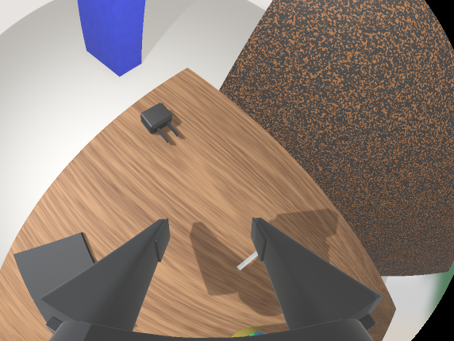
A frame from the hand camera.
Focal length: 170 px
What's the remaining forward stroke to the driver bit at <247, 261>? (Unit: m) Close to 0.032 m.
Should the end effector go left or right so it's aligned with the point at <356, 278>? right
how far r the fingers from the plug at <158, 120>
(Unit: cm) About 11.3 cm straight-line.
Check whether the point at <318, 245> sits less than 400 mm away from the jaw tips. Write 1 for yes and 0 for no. 1
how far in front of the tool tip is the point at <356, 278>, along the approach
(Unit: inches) About 2.6 in, forward only.
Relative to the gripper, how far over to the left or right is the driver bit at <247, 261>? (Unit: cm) About 4.0 cm right.
